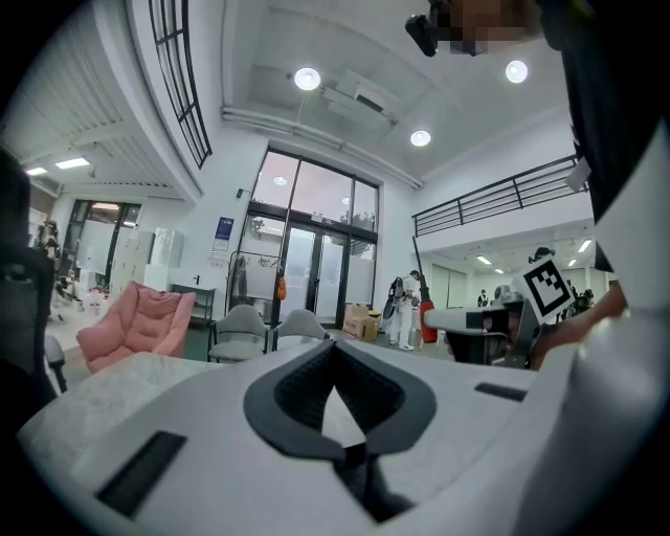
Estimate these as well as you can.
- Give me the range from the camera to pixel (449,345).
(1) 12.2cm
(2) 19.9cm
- 2
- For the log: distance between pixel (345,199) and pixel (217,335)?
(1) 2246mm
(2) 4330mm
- 2
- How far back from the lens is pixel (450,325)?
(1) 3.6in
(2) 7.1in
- 2
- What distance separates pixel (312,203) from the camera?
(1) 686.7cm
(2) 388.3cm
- 2
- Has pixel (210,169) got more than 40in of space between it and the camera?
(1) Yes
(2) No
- 1
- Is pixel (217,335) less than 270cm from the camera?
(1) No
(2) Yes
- 2
